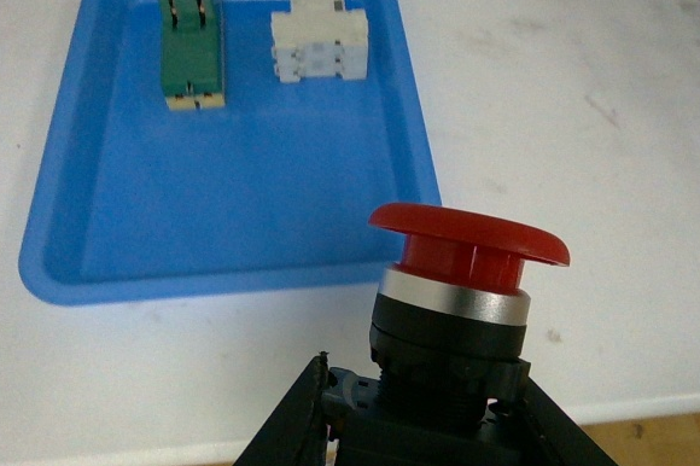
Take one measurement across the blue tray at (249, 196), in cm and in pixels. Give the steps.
Actual span ≈ 25.9 cm
Edges: (48, 132), (425, 132)
Span in the image = 425 − 48 = 377 px
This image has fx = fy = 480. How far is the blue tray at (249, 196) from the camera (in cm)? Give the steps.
Distance = focal length × actual span / span in the image = 480 × 25.9 / 377 = 33.0 cm
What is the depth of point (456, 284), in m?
0.08
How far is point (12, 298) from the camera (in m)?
0.30
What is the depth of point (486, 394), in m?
0.08
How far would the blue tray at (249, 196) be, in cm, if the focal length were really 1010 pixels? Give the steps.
Distance = focal length × actual span / span in the image = 1010 × 25.9 / 377 = 69.4 cm
